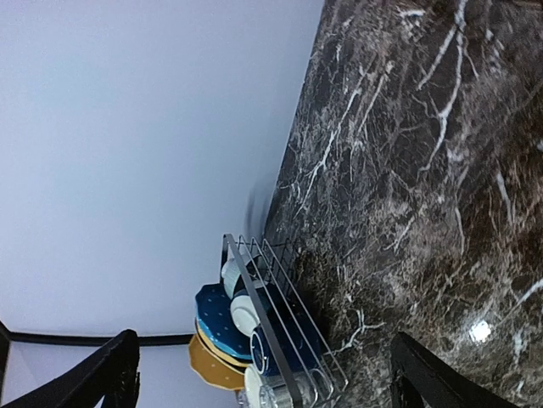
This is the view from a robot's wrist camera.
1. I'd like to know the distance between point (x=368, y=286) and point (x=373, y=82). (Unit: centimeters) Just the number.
25.6
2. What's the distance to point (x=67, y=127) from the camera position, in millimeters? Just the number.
460
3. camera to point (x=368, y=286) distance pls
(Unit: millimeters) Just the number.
340
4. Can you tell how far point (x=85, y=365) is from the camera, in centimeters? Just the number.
6.4
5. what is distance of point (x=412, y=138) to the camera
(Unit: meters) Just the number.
0.273
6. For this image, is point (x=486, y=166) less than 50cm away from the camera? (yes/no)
yes
